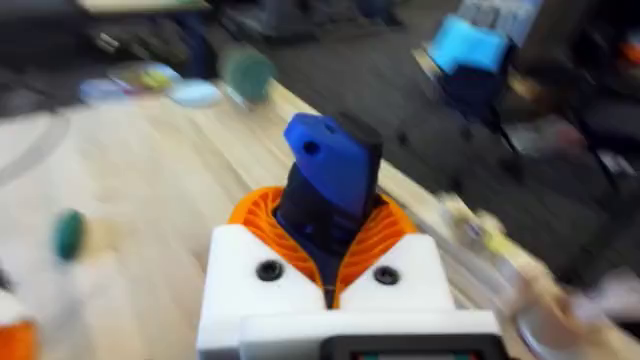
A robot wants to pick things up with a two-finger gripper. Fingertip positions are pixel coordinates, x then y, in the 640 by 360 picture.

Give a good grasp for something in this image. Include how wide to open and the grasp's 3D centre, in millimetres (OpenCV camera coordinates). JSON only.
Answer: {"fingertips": [[46, 242], [91, 233]], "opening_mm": 55, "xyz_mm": [-362, 90, 519]}

